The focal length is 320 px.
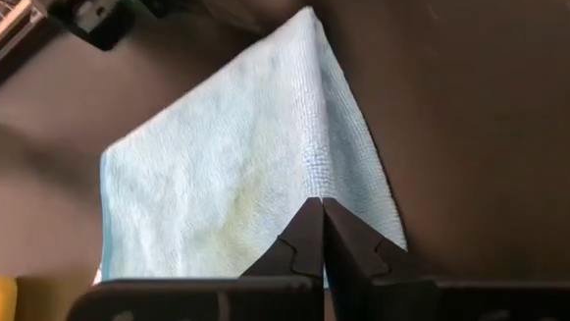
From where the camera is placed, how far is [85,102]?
330mm

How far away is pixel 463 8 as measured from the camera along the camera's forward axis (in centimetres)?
15.8

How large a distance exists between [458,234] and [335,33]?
5.23 inches

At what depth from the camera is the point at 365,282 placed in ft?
0.199

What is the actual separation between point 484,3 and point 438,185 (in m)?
0.095

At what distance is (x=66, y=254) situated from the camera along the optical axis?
26.9cm

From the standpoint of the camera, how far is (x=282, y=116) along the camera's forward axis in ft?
0.607

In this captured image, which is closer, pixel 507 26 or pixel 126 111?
pixel 507 26

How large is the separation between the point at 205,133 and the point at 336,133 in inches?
3.82

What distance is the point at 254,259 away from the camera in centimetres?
17.0

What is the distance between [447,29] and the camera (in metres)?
0.159

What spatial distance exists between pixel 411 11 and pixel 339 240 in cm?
15.1

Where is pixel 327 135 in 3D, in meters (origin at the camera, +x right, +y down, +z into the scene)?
(0.021, -0.012, 0.160)

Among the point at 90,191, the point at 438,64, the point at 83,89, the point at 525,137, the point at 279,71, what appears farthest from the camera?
the point at 83,89

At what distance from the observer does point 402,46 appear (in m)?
0.169

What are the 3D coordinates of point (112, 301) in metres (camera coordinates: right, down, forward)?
(-0.019, 0.016, 0.036)

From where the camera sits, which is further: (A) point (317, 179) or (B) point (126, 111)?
(B) point (126, 111)

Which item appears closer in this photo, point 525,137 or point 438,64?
point 525,137

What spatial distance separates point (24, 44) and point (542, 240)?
62.6 cm

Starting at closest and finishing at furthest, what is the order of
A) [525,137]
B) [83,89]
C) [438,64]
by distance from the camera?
1. [525,137]
2. [438,64]
3. [83,89]

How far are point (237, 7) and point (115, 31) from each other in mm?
94

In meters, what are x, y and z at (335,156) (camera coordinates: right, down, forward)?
(0.025, -0.002, 0.161)

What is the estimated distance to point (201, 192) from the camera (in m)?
0.206
